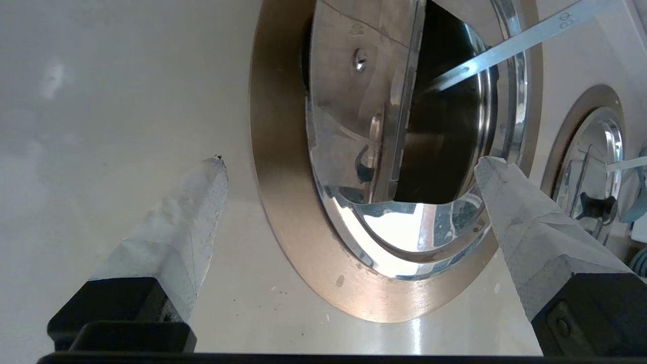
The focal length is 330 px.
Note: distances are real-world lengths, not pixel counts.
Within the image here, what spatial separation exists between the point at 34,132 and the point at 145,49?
0.05 metres

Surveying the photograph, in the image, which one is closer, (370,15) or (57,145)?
(57,145)

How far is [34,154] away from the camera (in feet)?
0.38

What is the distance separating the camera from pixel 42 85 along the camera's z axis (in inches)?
4.54

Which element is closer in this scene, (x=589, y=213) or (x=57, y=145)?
(x=57, y=145)

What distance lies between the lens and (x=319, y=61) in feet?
0.57

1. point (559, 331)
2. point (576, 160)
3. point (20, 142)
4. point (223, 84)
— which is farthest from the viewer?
point (576, 160)

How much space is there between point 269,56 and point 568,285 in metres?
0.15

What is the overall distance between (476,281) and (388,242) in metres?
0.14

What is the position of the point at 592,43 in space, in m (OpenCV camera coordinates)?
(0.312, -0.167, 0.379)

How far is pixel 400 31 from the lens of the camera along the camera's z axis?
0.646 ft

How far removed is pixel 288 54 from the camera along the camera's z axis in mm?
169

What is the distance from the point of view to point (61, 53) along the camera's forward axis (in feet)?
0.39

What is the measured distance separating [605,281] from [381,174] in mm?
141

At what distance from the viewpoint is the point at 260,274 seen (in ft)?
0.57

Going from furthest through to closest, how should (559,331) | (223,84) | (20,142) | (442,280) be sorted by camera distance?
(442,280) → (223,84) → (20,142) → (559,331)

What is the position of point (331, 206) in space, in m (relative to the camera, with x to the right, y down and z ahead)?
(0.004, 0.012, 0.193)

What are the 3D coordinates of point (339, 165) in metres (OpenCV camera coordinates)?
(0.009, -0.012, 0.191)

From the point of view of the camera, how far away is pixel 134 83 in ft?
0.43

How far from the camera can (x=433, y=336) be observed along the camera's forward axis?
0.911 ft

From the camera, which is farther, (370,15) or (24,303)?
(370,15)

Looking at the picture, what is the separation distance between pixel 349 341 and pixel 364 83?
16.6 cm
